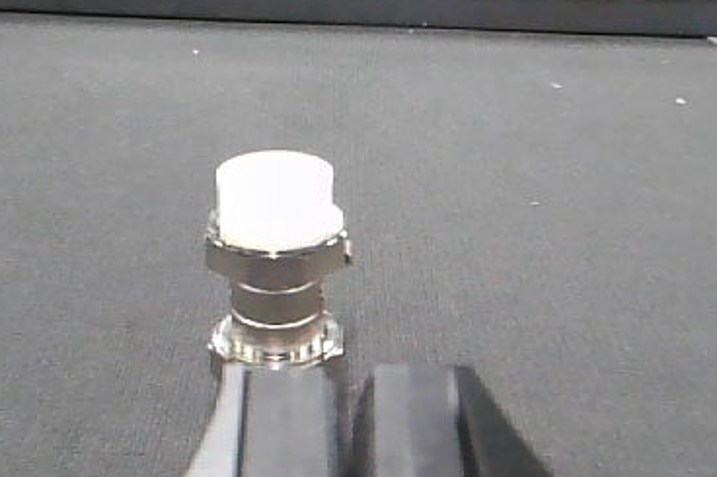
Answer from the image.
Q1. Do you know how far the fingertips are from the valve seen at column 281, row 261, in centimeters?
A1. 21.1 centimeters away.

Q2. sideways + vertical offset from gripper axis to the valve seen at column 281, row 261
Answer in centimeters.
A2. You'd move 2.0 centimeters to the left and 7.4 centimeters down.

